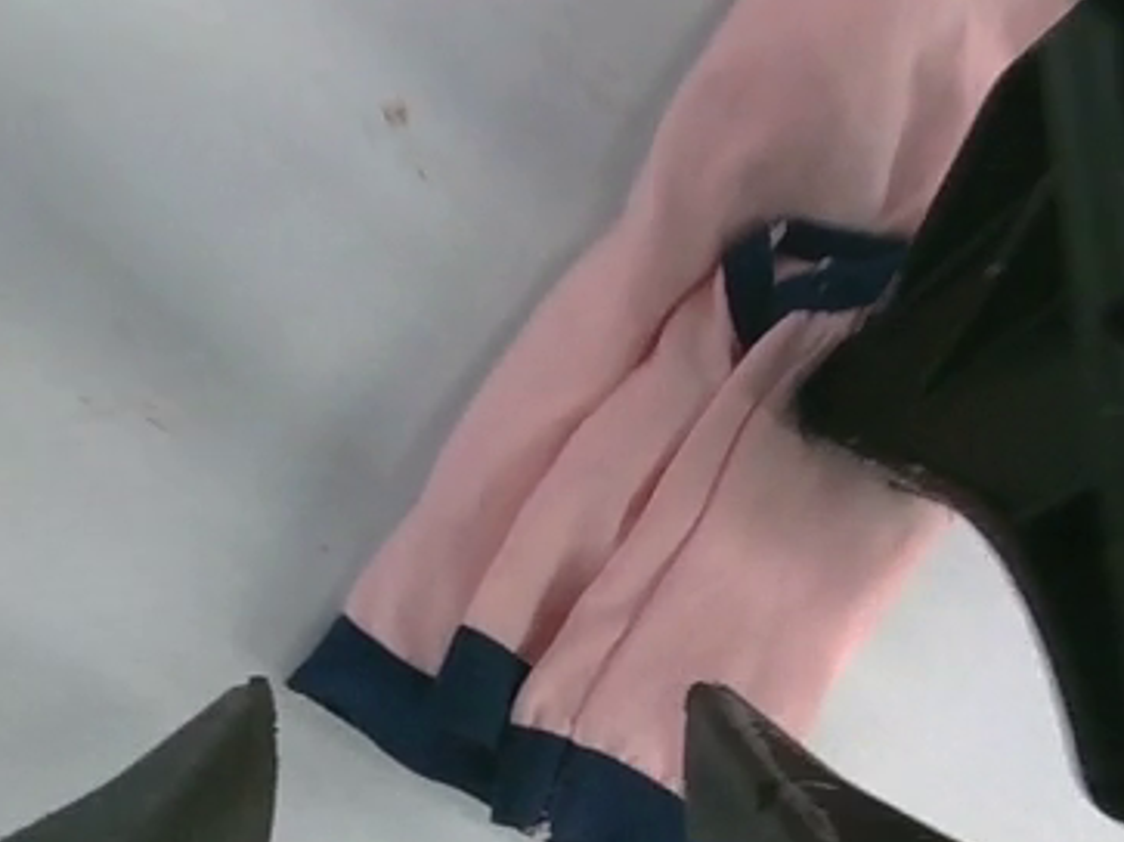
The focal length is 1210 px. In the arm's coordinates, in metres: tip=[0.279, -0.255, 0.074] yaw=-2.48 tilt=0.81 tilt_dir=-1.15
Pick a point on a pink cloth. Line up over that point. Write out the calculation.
Pink cloth: at (627, 521)
Going straight down, the gripper lands at: (394, 644)
Offset right in the picture ≈ 0.040 m
Offset up in the picture ≈ 0.021 m
Picture right, in the arm's axes = (cos(yaw), sin(yaw)) = (cos(-2.48), sin(-2.48)) = (-0.789, -0.614)
Picture up, in the arm's axes = (-sin(yaw), cos(yaw)) = (0.614, -0.789)
Move = offset right × picture right + offset up × picture up = 0.040 × (-0.789, -0.614) + 0.021 × (0.614, -0.789) = (-0.019, -0.041) m
Target = tip + move = (0.279, -0.255) + (-0.019, -0.041) = (0.260, -0.296) m
Length of the move = √((-0.019)² + (-0.041)²) = 0.045 m
Lined up already (within 0.02 m)? 0.045 ≥ 0.02, so no
